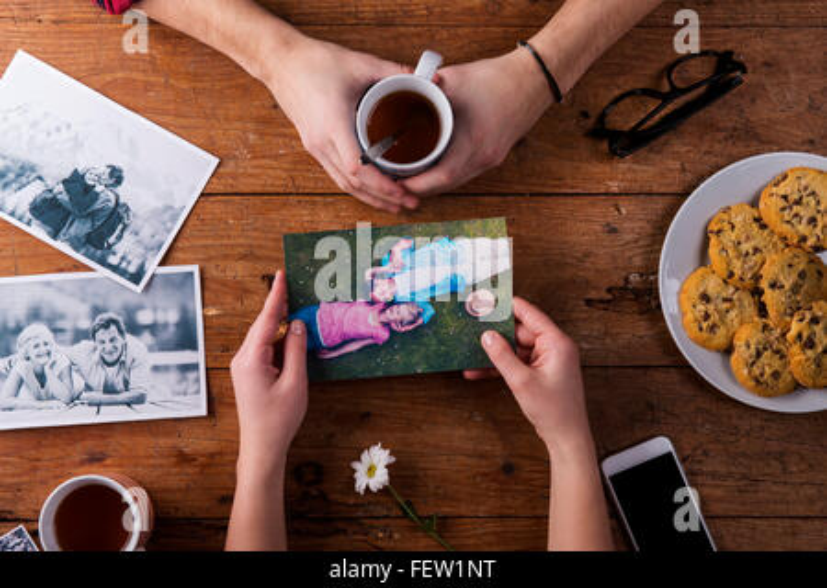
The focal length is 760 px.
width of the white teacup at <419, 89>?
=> 71mm.
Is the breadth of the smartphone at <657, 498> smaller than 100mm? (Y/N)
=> Y.
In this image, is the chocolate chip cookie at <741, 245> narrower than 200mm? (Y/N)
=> Y.
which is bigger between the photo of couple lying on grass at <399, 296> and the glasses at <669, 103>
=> The photo of couple lying on grass.
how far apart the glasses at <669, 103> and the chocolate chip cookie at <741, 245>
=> 139mm.
